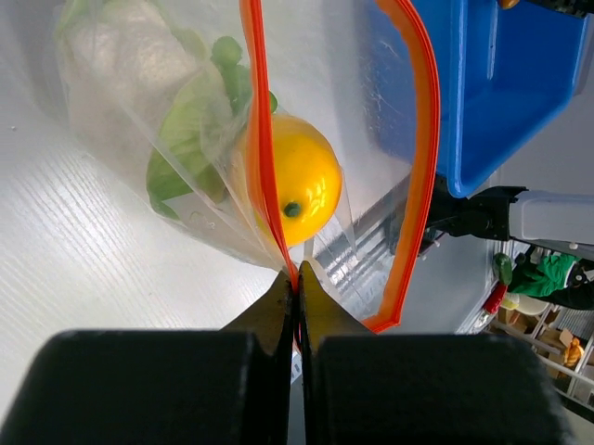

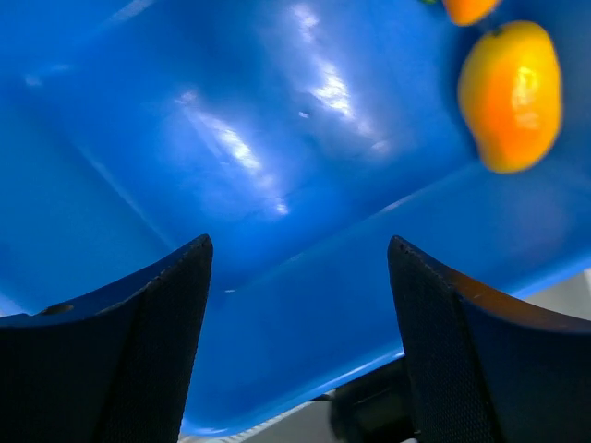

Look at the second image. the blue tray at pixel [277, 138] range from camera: 0.290 meters
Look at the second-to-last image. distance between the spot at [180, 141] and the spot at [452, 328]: 0.851 meters
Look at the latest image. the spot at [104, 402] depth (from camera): 0.069 meters
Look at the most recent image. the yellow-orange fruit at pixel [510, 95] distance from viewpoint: 0.238 meters
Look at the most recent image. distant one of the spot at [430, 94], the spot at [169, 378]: the spot at [430, 94]
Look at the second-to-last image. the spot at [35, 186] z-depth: 0.245 meters
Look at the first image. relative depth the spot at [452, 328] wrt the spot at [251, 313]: 0.792 meters
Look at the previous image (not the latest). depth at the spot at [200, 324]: 0.371 meters
